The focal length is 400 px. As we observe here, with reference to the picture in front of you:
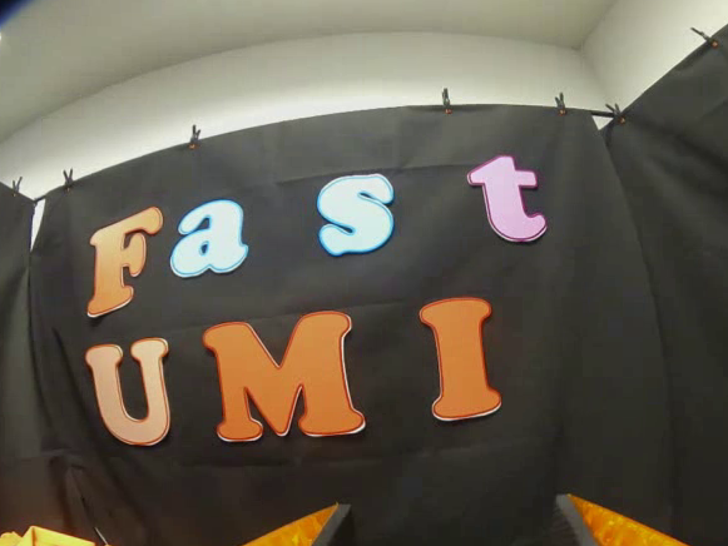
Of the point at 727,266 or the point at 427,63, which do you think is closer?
the point at 727,266

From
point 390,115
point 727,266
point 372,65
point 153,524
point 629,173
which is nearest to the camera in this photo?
point 727,266

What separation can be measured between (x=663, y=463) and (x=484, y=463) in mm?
520

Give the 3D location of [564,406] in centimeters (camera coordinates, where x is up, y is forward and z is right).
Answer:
(-37.1, 85.3, 48.7)

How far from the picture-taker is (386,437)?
86.1cm

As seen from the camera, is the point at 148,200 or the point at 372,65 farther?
the point at 372,65

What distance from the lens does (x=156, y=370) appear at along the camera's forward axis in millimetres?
941

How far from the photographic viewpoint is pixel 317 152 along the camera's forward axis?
1154 mm

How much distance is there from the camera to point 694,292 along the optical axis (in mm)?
756

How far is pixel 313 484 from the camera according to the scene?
32.72 inches

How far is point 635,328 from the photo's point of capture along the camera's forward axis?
0.858 m

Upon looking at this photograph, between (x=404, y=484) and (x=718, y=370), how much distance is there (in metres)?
0.841

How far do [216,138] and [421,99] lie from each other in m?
0.714

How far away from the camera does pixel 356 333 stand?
95.0 centimetres

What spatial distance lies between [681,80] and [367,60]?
113.7 centimetres

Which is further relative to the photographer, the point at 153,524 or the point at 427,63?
the point at 427,63

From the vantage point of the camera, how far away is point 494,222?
1035 mm

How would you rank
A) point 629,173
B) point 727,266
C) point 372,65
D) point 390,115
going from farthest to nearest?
point 372,65
point 390,115
point 629,173
point 727,266

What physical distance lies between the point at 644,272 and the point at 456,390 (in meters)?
0.631

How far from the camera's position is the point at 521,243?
3.332 ft

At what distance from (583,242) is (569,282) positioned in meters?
0.143

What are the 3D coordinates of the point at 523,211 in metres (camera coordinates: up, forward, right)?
(0.207, 1.042, 0.425)

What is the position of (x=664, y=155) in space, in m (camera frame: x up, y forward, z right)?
(0.428, 0.859, 0.800)
